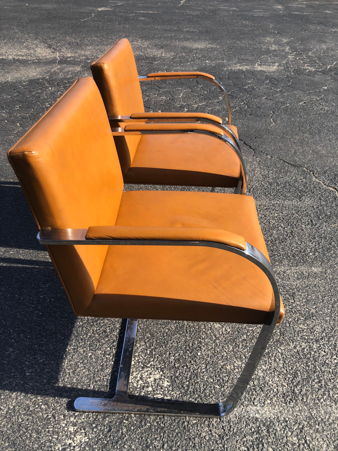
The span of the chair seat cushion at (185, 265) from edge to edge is 15.8 inches.
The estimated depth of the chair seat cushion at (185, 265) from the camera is 48.4 inches.
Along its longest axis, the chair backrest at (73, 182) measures 20.4 inches.
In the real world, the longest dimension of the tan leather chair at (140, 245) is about 30.3 inches.
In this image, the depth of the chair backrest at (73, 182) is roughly 43.1 inches.
